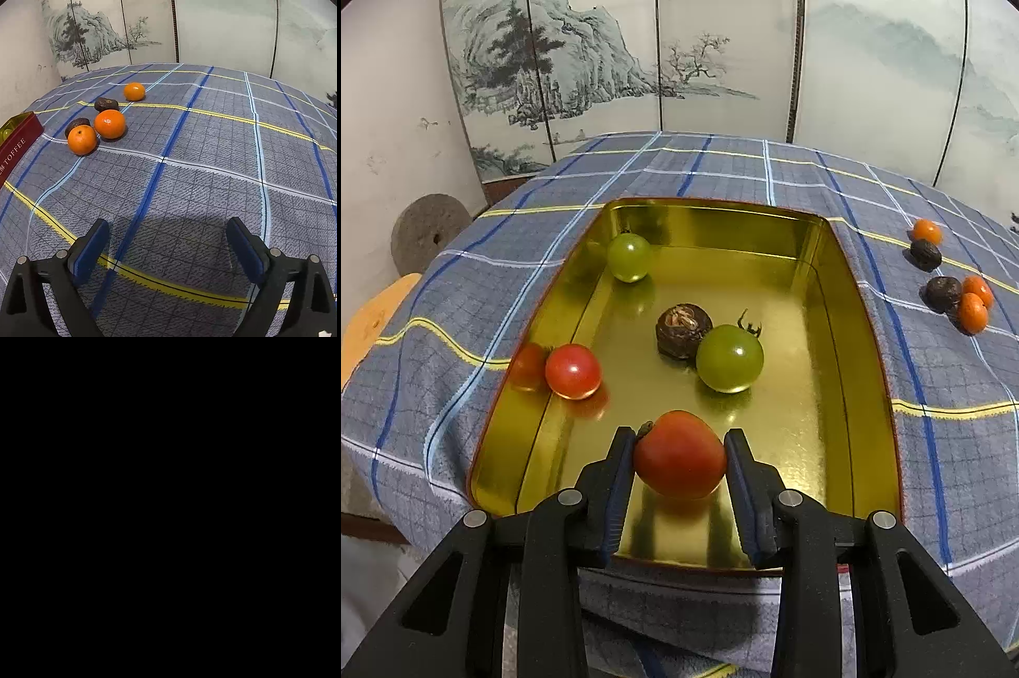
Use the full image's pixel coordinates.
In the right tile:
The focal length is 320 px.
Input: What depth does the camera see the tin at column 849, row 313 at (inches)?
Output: 6.9 in
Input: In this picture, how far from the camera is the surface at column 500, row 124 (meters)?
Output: 1.042 m
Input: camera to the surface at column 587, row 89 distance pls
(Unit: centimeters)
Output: 90.9 cm
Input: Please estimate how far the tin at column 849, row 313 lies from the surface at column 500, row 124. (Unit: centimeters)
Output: 159.1 cm
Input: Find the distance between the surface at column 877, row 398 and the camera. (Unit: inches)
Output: 5.1 in
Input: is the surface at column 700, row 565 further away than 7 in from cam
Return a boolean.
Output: False
